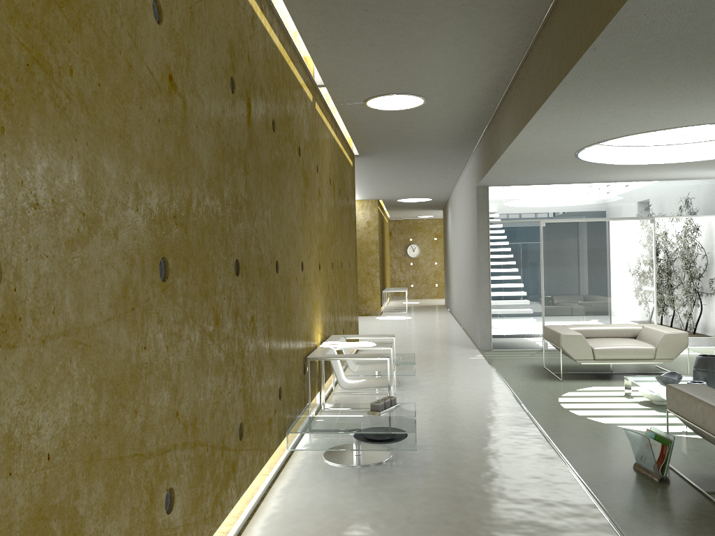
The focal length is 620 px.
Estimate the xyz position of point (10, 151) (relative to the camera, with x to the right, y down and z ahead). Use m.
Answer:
(-0.84, -0.28, 1.49)

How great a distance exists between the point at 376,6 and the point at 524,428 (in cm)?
364

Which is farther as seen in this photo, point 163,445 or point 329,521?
point 329,521

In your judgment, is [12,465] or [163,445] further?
[163,445]

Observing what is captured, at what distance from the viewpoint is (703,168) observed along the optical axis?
8.75m

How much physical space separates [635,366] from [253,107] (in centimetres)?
671

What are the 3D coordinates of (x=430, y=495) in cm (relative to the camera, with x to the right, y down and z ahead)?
(46, 142, 387)

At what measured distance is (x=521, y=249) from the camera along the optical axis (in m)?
10.1

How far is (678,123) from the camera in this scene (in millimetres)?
5759

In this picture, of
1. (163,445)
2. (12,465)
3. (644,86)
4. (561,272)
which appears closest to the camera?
(12,465)

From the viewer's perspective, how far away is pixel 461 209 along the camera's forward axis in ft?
43.6

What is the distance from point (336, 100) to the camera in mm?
6922

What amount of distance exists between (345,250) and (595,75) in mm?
5151

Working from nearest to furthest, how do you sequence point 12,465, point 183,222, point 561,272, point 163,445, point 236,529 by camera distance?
1. point 12,465
2. point 163,445
3. point 183,222
4. point 236,529
5. point 561,272

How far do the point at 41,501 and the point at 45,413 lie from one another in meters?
0.22

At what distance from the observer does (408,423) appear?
4.46 m

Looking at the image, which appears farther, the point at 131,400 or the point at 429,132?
the point at 429,132

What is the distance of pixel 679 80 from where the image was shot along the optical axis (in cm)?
438

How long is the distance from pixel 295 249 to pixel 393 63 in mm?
2015

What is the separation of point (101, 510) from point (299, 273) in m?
3.46

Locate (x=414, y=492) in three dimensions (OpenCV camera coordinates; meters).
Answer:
(0.36, 1.42, 3.93)

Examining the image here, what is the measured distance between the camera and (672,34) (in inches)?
137

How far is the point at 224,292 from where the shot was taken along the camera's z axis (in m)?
3.16
